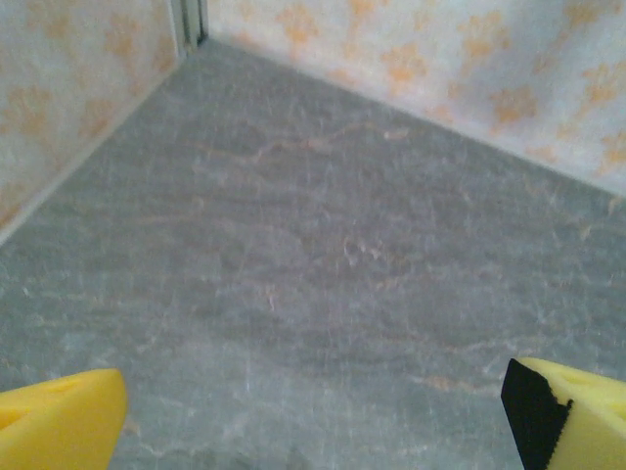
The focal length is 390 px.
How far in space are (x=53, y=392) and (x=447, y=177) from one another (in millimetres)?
425

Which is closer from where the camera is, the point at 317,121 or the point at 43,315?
the point at 43,315

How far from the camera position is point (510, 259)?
1.271 ft

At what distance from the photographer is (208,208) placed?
36.6 cm

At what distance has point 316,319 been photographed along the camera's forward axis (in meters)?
0.325

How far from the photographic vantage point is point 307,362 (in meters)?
0.305

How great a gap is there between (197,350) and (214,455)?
75mm

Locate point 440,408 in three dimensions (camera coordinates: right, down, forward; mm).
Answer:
(105, 136, 302)

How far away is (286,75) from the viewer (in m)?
0.485

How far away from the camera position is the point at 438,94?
0.485 meters

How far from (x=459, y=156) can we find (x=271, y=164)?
22.5 cm

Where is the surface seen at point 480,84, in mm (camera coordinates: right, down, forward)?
(207, -181, 458)

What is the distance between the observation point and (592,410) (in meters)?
0.064

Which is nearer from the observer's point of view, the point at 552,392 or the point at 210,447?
the point at 552,392

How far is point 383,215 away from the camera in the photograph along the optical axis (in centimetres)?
39.2

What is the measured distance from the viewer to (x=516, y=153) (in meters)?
0.476

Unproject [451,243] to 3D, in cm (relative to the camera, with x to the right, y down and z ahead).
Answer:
(14.4, 0.7, 38.7)

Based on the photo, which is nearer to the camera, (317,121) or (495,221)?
(495,221)

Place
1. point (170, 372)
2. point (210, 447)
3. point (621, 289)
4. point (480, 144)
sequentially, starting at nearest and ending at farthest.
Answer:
point (210, 447), point (170, 372), point (621, 289), point (480, 144)

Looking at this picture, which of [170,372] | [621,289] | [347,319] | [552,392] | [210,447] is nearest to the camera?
[552,392]

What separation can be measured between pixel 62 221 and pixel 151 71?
25.4cm

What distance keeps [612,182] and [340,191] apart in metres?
0.356

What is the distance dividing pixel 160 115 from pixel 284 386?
1.023 ft
